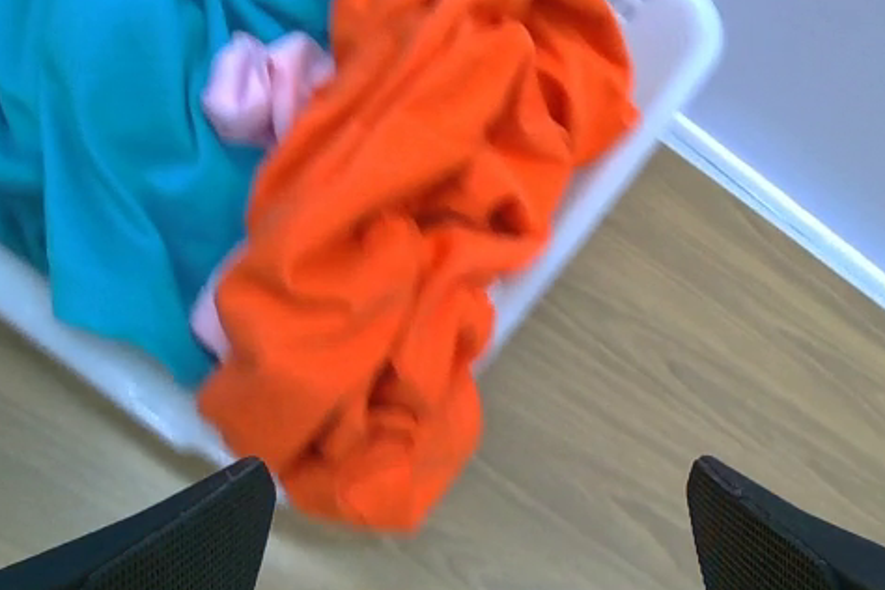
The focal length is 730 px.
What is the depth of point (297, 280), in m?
0.223
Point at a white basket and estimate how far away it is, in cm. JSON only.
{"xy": [671, 19], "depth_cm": 39.5}
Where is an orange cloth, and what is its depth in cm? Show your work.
Location: (417, 180)
Edges: (268, 160), (532, 258)
Size in pixels = √((532 - 268)² + (258 - 160)²) = 282 px
Physical size ≈ 10.0 cm
Distance from the camera = focal length × physical size / size in pixels = 730 × 10.0 / 282 = 25.9 cm
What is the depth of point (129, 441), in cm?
34.2
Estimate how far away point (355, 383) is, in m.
0.233
